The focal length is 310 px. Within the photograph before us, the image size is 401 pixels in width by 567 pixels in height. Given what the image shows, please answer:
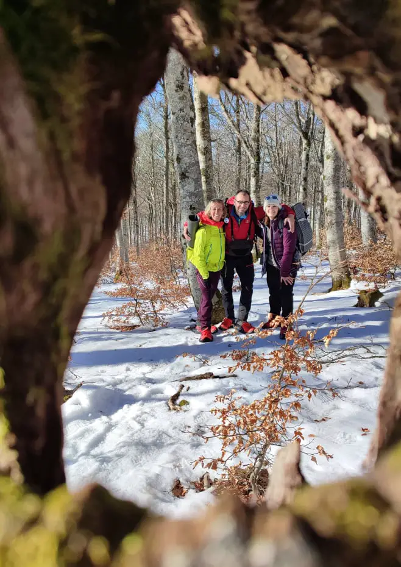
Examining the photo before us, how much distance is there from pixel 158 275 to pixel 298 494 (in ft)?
28.2

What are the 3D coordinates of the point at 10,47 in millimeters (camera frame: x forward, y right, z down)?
(512, -310, -383)

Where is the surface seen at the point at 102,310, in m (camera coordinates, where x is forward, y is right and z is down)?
(7.58, -2.37, 0.65)

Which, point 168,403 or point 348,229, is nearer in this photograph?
point 168,403

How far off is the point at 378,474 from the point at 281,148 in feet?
91.1

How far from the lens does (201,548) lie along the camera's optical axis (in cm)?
40

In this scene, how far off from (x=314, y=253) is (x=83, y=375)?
1284 cm

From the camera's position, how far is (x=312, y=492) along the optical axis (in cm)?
46

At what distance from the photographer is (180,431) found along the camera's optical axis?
2.68 meters

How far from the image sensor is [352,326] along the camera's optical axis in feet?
15.9

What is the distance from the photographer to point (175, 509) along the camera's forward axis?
75.0 inches

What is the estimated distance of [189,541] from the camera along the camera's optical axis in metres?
0.41

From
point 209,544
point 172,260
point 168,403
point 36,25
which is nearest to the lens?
point 209,544

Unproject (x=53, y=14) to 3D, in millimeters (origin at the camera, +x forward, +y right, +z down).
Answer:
(525, -246, -449)

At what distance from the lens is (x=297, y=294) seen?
7070mm

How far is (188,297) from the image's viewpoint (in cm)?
773

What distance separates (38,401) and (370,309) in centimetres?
587

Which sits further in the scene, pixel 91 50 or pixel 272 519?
pixel 91 50

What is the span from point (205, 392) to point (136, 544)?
2.90 meters

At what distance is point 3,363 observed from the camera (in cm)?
61

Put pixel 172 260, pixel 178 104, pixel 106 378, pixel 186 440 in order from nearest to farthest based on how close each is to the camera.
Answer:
pixel 186 440, pixel 106 378, pixel 178 104, pixel 172 260

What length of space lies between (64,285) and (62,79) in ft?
1.21

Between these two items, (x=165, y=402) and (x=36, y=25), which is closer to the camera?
(x=36, y=25)
